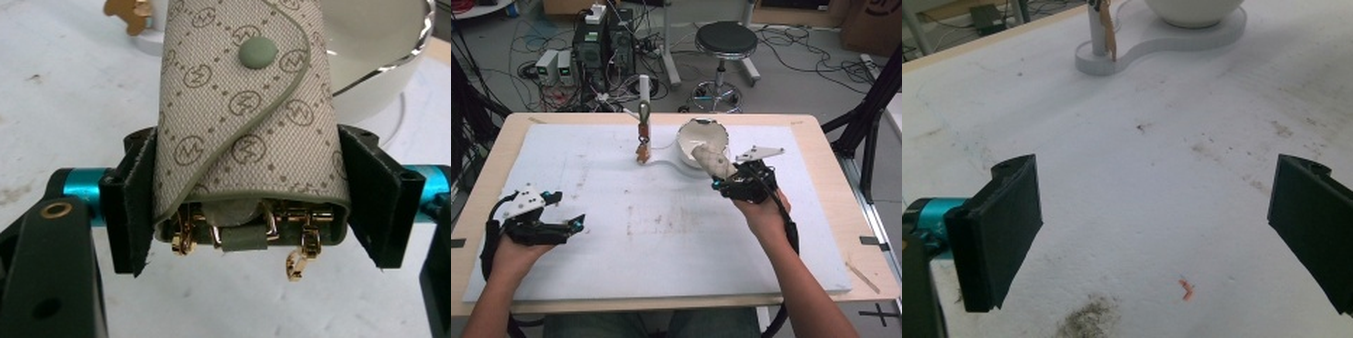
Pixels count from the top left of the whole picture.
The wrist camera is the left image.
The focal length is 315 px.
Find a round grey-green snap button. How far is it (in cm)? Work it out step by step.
Position in the image: (259, 52)
Opposite edges: (238, 52), (276, 52)
Size in pixels = 276 − 238 = 38 px
Physical size ≈ 1.1 cm
Distance from the camera = focal length × physical size ÷ size in pixels = 315 × 1.1 ÷ 38 = 9.1 cm
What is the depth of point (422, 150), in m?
0.246
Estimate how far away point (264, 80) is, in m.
0.089
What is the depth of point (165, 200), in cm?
8.6
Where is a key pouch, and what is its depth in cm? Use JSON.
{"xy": [244, 107], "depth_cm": 8.7}
